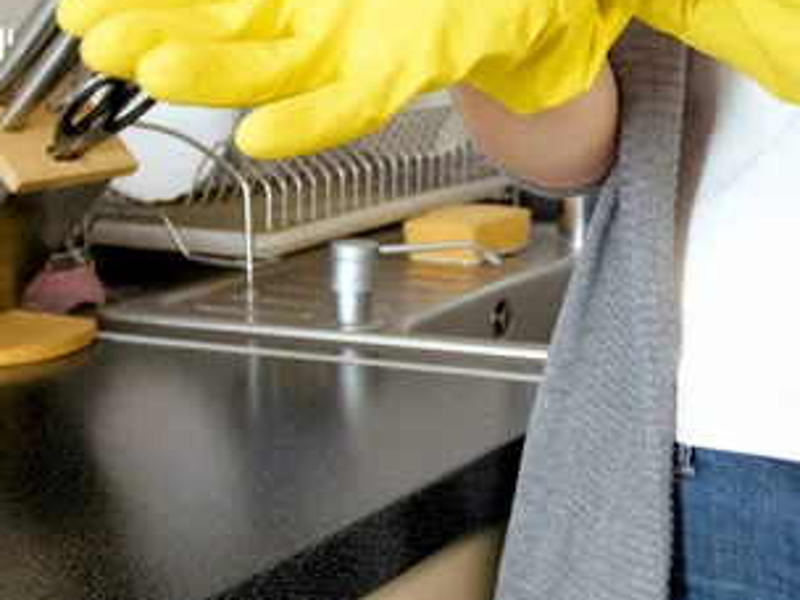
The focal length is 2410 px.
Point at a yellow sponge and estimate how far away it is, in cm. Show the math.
Location: (469, 230)
Endpoints: (403, 235), (527, 225)
Span in the image = √((527 − 403)² + (235 − 225)²) = 124 px
Real span ≈ 9.4 cm
Depth = focal length × real span / span in the image = 2410 × 9.4 / 124 = 182.7 cm
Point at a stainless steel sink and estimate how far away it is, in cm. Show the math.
Location: (396, 314)
Endpoints: (101, 319), (559, 309)
Span in the image = √((559 − 101)² + (319 − 309)²) = 458 px
Real span ≈ 30.6 cm
Depth = focal length × real span / span in the image = 2410 × 30.6 / 458 = 161.0 cm
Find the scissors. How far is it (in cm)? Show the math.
Location: (98, 117)
Endpoints: (48, 151), (138, 88)
Span in the image = √((138 − 48)² + (151 − 88)²) = 110 px
Real span ≈ 6.5 cm
Depth = focal length × real span / span in the image = 2410 × 6.5 / 110 = 142.4 cm
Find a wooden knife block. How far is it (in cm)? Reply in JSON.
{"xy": [27, 143], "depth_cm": 145.2}
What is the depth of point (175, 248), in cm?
175.1
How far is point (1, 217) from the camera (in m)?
1.45
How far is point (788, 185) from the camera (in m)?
1.14
